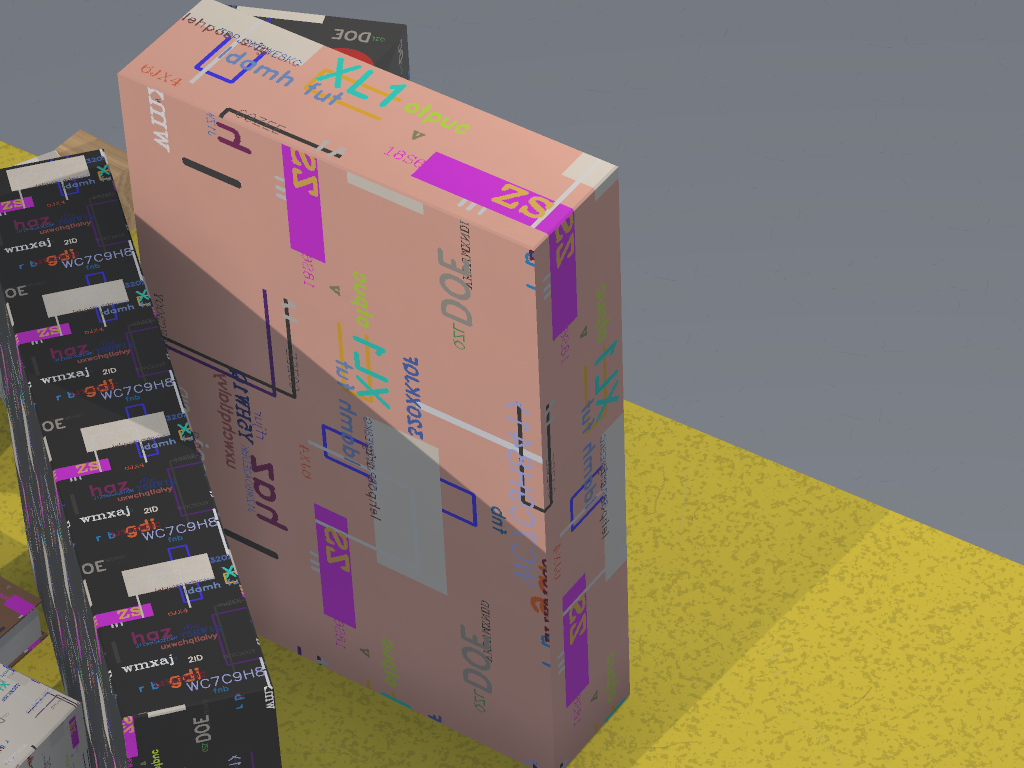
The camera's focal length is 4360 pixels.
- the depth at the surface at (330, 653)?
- 1.81 m.
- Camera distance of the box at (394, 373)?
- 1.66 m.
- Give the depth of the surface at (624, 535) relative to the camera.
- 1.73 m.
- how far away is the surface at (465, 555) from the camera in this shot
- 1.71 m.
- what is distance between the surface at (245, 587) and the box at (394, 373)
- 0.19 m.
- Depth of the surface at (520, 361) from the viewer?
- 1.61 m.
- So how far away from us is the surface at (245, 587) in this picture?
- 1.81 m.
